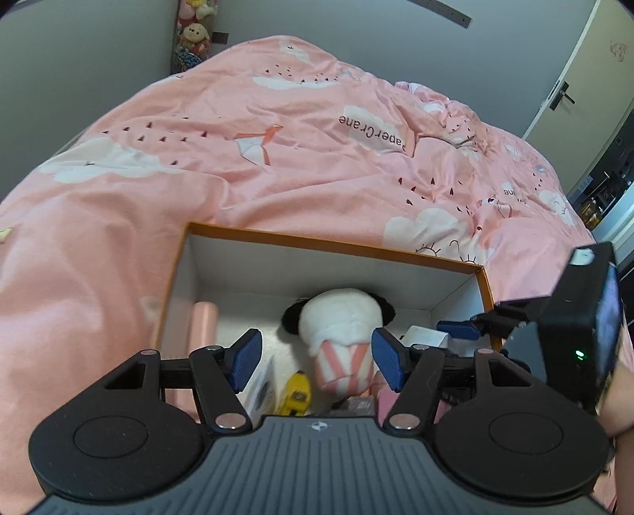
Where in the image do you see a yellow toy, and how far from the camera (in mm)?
(297, 396), 232 mm

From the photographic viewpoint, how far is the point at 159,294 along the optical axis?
0.909ft

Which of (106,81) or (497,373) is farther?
(106,81)

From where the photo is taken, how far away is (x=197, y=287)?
11.71 inches

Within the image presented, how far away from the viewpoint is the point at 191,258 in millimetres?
254

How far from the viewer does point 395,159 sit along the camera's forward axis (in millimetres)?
578

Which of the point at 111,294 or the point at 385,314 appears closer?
the point at 111,294

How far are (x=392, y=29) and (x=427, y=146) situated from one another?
148.0cm

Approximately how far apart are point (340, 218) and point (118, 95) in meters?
1.742

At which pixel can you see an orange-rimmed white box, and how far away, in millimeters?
(337, 245), 255 millimeters

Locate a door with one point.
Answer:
(575, 79)

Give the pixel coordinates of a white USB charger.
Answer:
(426,337)

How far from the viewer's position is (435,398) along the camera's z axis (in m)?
0.071

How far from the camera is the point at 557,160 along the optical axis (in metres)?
1.657

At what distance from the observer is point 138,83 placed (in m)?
1.347

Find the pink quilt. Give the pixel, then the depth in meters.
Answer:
(277, 139), 0.503 meters

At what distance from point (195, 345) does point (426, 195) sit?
1.558 ft

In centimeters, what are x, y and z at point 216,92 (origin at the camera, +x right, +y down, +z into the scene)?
(-23.4, -39.8, 57.3)

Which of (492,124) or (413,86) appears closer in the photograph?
(413,86)

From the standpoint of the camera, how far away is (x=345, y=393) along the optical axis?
244mm

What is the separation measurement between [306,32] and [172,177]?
6.095 feet

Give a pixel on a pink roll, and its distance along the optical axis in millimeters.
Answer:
(203, 328), 276 millimeters

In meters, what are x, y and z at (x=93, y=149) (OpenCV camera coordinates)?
(-0.347, -0.179, 0.334)
